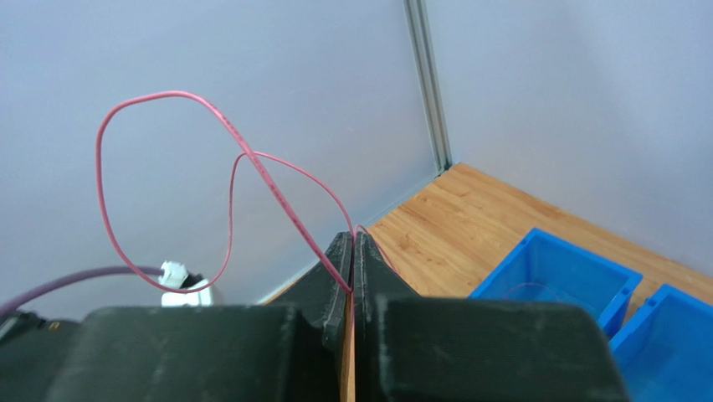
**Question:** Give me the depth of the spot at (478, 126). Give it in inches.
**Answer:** Around 31.2 inches.

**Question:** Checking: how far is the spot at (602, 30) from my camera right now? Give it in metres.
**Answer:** 0.477 metres.

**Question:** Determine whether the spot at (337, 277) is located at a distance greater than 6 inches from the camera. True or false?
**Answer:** False

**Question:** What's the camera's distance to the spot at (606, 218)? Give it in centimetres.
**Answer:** Estimated at 64.3 centimetres.

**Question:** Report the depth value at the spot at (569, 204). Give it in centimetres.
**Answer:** That's 69.9 centimetres.

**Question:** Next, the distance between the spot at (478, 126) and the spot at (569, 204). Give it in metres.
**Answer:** roughly 0.243 metres

